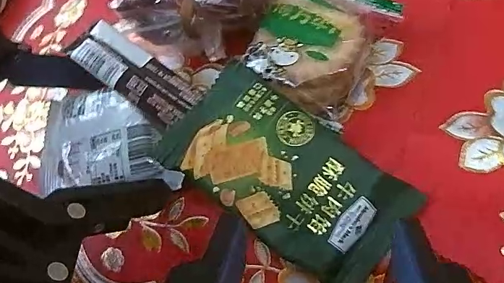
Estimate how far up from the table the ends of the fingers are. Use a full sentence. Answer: The fingertips are 3.6 cm off the table.
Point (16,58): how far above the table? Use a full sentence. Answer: Relative to the table, the height of point (16,58) is 4.9 cm.
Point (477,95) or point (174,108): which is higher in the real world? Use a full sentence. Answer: The one that's higher is point (174,108).
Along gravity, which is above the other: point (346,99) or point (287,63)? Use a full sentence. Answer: Of point (346,99) and point (287,63), point (287,63) is higher.
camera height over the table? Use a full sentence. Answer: The camera is 16.5 cm above the table.
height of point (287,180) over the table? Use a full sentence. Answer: Relative to the table, the height of point (287,180) is 1.8 cm.
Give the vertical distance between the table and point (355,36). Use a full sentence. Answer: Measured up from the table, point (355,36) is at 2.1 cm.
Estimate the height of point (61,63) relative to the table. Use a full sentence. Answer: Measured up from the table, point (61,63) is at 3.0 cm.
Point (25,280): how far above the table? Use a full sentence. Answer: Point (25,280) is 6.4 cm above the table.
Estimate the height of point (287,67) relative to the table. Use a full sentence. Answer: Relative to the table, the height of point (287,67) is 2.2 cm.
